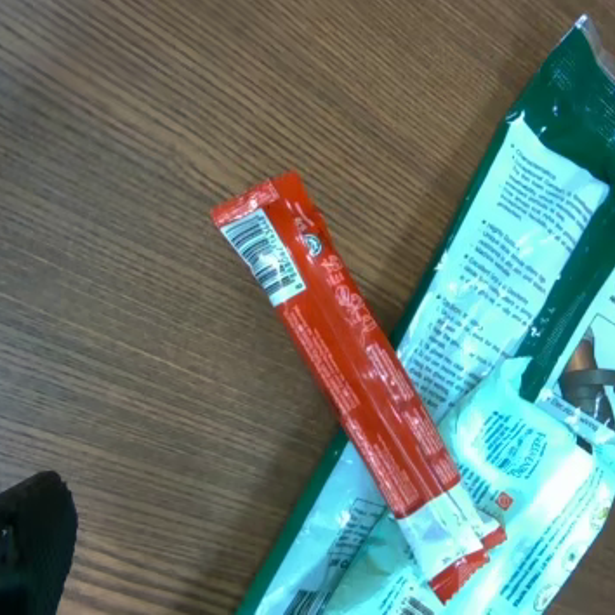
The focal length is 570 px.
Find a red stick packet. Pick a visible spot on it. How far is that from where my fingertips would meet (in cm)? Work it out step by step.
Where the fingertips would meet: at (363, 503), depth ~ 9.5 cm
Red stick packet: at (271, 223), depth ~ 19.2 cm
Ahead = object depth - fingertip depth = 19.2 - 9.5 = 9.7 cm
Right of the fingertips ~ -3.2 cm
Down from the fingertips ~ -6.1 cm
Distance = sqrt(ahead**2 + right**2 + down**2) = sqrt(9.7**2 + (-3.2)**2 + (-6.1)**2) = 11.9 cm
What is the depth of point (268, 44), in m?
0.19
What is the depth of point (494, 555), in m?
0.20
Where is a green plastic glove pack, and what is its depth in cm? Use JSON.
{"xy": [553, 310], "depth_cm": 23.0}
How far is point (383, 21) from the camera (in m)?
0.20
